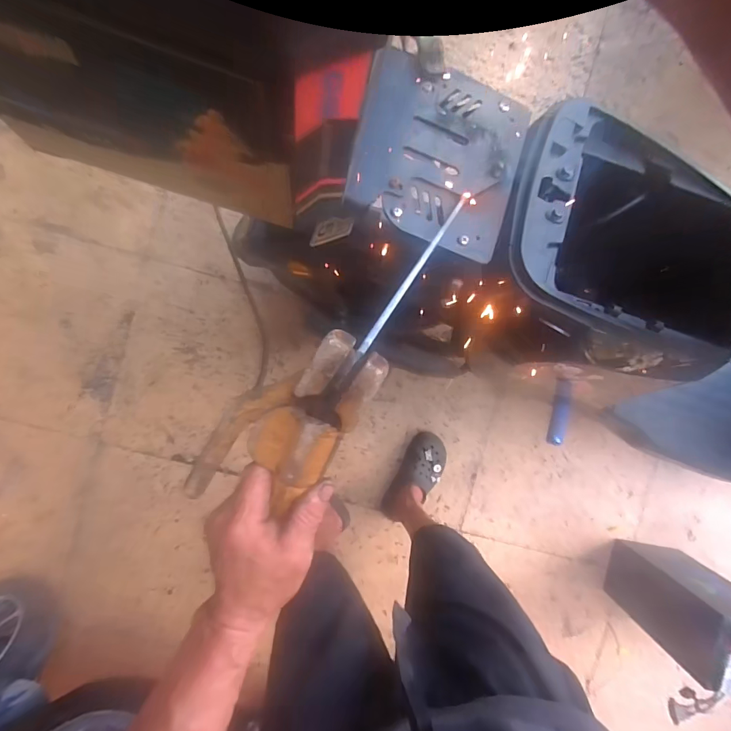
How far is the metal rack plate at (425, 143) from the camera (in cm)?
46.5
